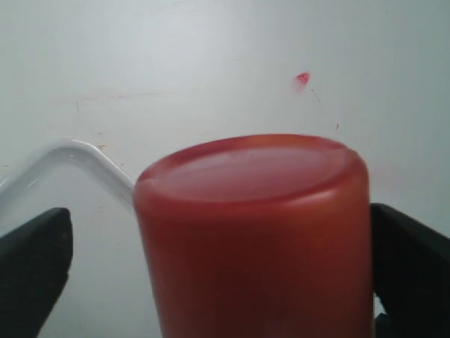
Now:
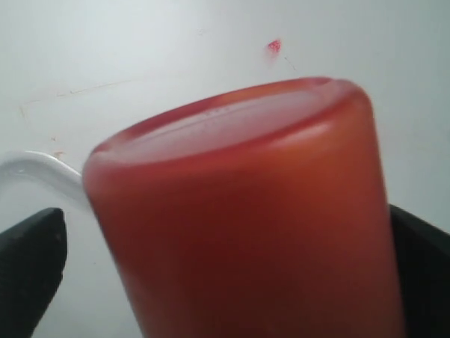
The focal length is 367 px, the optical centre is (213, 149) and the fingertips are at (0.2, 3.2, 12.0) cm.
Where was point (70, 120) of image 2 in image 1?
[116, 120]
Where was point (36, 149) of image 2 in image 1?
[84, 140]
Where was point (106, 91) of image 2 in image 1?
[149, 100]
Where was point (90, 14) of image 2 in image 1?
[144, 30]
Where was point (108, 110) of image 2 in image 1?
[148, 116]
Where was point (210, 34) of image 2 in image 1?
[246, 61]
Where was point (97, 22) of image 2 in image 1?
[149, 38]
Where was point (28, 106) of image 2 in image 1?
[82, 102]
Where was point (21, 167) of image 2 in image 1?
[71, 152]
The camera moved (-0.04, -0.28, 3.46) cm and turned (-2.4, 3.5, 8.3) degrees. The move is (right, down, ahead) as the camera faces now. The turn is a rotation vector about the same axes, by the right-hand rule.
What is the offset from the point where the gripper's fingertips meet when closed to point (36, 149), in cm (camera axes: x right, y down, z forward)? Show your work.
Match in image 1: (84, 140)
Lens distortion: small
With the camera's turn undone = (84, 140) rotated by (2.4, -3.5, -8.3) degrees = (57, 145)
Parallax in x = 57 - 36 = 21 px
Pixels from centre = 57 - 213 = -156 px
Depth = (focal length * move right - pixels from centre * move ahead) / parallax = (367 * (-0.04) - (-156) * 3.46) / 21 = (-14.68 - (-539.76)) / 21 = 525.08 / 21 = 25.0 cm
Right of the camera = (x - centre x) * depth / focal length = (36 - 213) * 25.0 / 367 = -12.1 cm
Down from the camera = (y - centre y) * depth / focal length = (149 - 149) * 25.0 / 367 = 0.0 cm
Offset = (right, down, depth) - fingertips = (-12.1, 0.0, 25.0) - (0.2, 3.2, 12.0) = (-12.3, -3.2, 13.0) cm
Between the fingers? no
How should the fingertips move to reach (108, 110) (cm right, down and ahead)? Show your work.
Match in image 1: (148, 116)
Lens distortion: small
With the camera's turn undone = (148, 116) rotated by (2.4, -3.5, -8.3) degrees = (119, 112)
Parallax in x = 119 - 108 = 11 px
Pixels from centre = 119 - 213 = -94 px
Depth = (focal length * move right - pixels from centre * move ahead) / parallax = (367 * (-0.04) - (-94) * 3.46) / 11 = (-14.68 - (-325.24)) / 11 = 310.56 / 11 = 28.2 cm
Right of the camera = (x - centre x) * depth / focal length = (108 - 213) * 28.2 / 367 = -8.1 cm
Down from the camera = (y - centre y) * depth / focal length = (110 - 149) * 28.2 / 367 = -3.0 cm
Offset = (right, down, depth) - fingertips = (-8.1, -3.0, 28.2) - (0.2, 3.2, 12.0) = (-8.3, -6.2, 16.2) cm
Between the fingers? no
